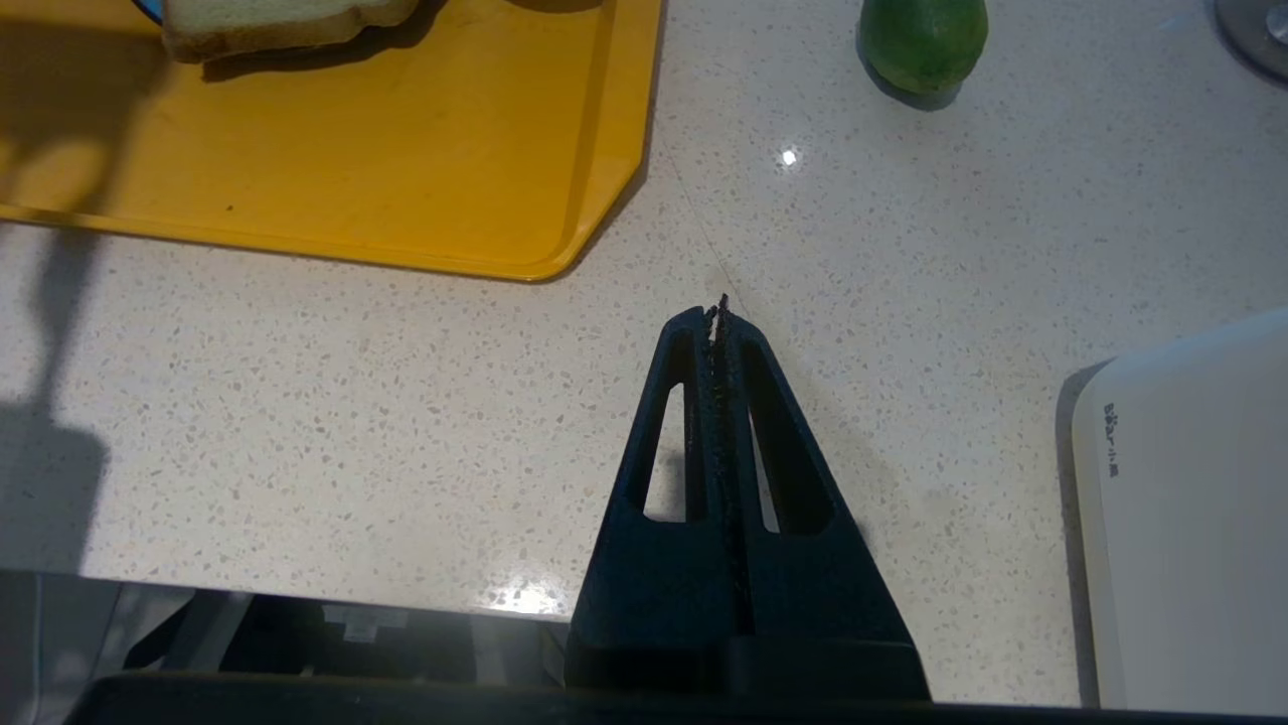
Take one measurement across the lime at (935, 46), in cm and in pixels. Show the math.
Actual size ≈ 6.5 cm
Endpoints: (861, 46), (983, 46)
Size in the image = 983 − 861 = 122 px
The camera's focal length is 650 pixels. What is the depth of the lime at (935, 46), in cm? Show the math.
Distance = focal length × actual size ÷ size in the image = 650 × 6.5 ÷ 122 = 34.6 cm
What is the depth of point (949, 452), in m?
0.335
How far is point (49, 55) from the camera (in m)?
0.365
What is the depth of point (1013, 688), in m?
0.306
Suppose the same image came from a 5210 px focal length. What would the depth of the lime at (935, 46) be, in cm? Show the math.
Distance = focal length × actual size ÷ size in the image = 5210 × 6.5 ÷ 122 = 277.6 cm
